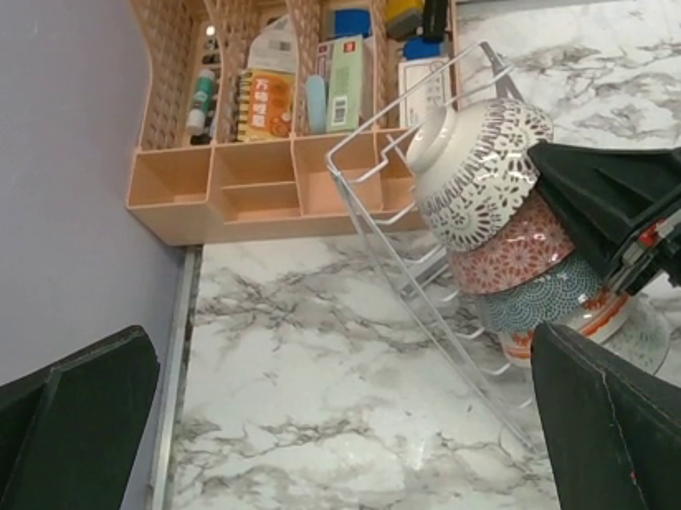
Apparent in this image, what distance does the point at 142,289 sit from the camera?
0.65 m

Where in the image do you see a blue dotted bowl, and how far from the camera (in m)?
(542, 294), 0.426 m

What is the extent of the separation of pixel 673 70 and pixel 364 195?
14.14 inches

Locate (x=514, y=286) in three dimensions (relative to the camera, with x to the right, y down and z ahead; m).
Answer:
(0.116, 0.021, 0.426)

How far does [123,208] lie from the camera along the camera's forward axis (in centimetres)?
62.9

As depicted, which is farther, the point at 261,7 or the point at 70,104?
the point at 261,7

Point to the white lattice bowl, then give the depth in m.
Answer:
(481, 167), 0.403 m

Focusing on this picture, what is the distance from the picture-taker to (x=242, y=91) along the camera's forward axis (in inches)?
28.19

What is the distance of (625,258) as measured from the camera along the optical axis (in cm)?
35.5

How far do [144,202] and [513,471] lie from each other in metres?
0.43

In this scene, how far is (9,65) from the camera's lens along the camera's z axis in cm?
48.5

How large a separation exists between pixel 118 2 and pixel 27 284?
308mm

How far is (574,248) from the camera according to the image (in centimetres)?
41.5

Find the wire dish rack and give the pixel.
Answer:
(394, 225)

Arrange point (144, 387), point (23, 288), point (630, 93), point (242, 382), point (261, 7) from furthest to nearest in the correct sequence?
1. point (261, 7)
2. point (630, 93)
3. point (242, 382)
4. point (23, 288)
5. point (144, 387)

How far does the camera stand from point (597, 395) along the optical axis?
0.10 meters

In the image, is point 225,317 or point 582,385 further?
point 225,317

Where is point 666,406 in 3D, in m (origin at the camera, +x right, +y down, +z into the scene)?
(0.046, 0.022, 0.089)

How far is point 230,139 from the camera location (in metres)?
0.68

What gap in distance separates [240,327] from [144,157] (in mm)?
194

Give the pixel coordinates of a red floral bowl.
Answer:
(516, 250)

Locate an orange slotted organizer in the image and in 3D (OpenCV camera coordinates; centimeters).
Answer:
(270,37), at (-8.1, -25.3, 75.6)
